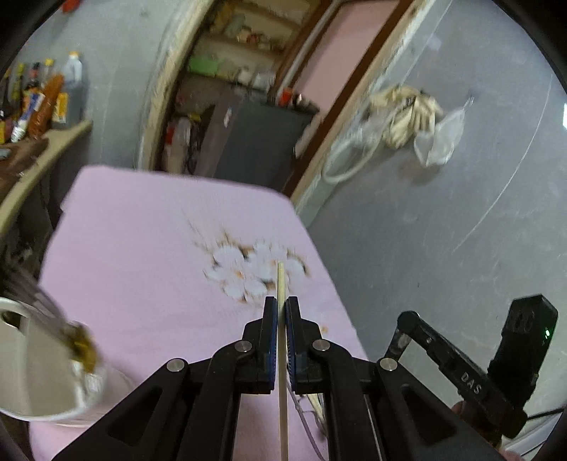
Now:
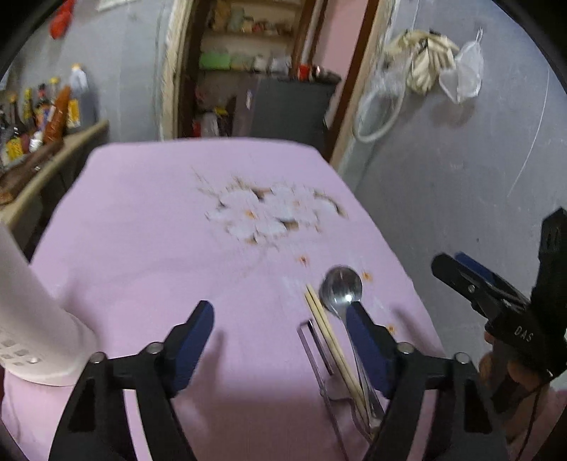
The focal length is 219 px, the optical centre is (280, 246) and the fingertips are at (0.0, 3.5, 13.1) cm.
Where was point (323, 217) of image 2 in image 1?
[293, 277]
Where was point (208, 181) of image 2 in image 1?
[201, 234]
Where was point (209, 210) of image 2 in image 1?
[206, 267]
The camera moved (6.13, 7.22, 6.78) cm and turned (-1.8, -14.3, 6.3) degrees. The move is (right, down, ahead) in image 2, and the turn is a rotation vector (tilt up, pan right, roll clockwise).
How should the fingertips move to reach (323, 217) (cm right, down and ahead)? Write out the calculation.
In image 1: (293, 277)
Lens distortion: small
Corrected for the turn = (293, 277) rotated by (1.8, 14.3, -6.3) degrees = (353, 267)
Disparity in y = 267 - 217 = 50 px
Pixels from centre = 267 - 246 = 21 px
Depth = (focal length · move down - pixels from centre · move ahead) / disparity = (219 · 7.22 - 21 · 6.78) / 50 = (1581.18 - 142.38) / 50 = 1438.8 / 50 = 28.8 cm
Right of the camera ≈ 5.8 cm
Down from the camera ≈ -4.0 cm
Offset = (right, down, depth) - fingertips = (5.8, -4.0, 28.8) - (0.0, 3.5, 13.1) = (5.8, -7.5, 15.7) cm
Between the fingers? no
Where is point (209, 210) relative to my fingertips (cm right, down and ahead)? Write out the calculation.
In image 1: (206, 267)
Lens distortion: small
Corrected for the turn = (206, 267) rotated by (1.8, 14.3, -6.3) degrees = (265, 264)
Disparity in x = 265 - 209 = 56 px
Pixels from centre = 265 - 280 = -15 px
Depth = (focal length · move right - pixels from centre · move ahead) / disparity = (219 · 6.13 - (-15) · 6.78) / 56 = (1342.47 - (-101.7)) / 56 = 1444.17 / 56 = 25.8 cm
Right of the camera ≈ -8.6 cm
Down from the camera ≈ -4.5 cm
Offset = (right, down, depth) - fingertips = (-8.6, -4.5, 25.8) - (0.0, 3.5, 13.1) = (-8.6, -8.0, 12.7) cm
Between the fingers? no
